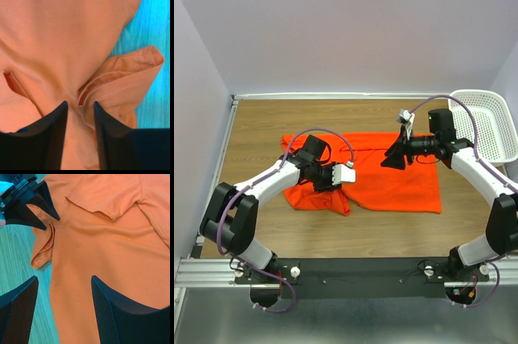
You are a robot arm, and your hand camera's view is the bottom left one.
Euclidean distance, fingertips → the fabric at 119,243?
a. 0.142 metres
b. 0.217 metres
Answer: b.
